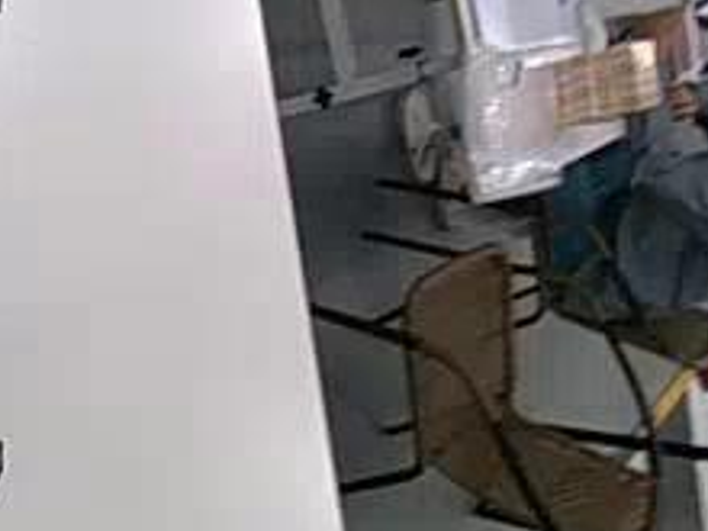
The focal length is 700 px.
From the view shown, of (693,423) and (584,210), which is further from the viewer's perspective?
(693,423)

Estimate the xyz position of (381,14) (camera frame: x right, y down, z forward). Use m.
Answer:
(0.078, -0.739, 2.017)

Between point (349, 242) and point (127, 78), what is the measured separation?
1497mm

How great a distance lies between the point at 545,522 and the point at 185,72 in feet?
3.27

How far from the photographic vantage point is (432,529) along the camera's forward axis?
223.1cm

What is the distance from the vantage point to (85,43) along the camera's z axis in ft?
1.39

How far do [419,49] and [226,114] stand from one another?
2.427ft

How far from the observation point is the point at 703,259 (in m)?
1.59

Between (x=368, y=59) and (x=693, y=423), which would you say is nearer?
(x=368, y=59)

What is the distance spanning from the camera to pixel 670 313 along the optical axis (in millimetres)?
1767

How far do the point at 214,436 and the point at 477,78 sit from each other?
0.67m

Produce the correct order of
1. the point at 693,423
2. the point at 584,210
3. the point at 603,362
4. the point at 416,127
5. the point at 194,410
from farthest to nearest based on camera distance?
the point at 693,423 → the point at 603,362 → the point at 416,127 → the point at 584,210 → the point at 194,410

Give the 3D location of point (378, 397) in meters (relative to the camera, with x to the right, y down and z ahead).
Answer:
(0.066, 0.380, 2.066)

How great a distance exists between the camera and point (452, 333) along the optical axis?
1480 mm

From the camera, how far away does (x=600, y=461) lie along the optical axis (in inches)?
59.18

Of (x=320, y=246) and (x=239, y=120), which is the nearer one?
(x=239, y=120)

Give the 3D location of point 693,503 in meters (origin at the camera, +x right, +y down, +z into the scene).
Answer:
(1.869, 1.311, 4.031)

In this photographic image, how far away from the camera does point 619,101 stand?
1.09 m

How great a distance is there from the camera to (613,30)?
1.43 meters

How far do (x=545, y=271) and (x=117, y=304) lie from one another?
131.0cm

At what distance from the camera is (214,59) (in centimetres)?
50.4

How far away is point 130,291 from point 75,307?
4.0cm

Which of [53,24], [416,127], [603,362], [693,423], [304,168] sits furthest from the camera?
[693,423]
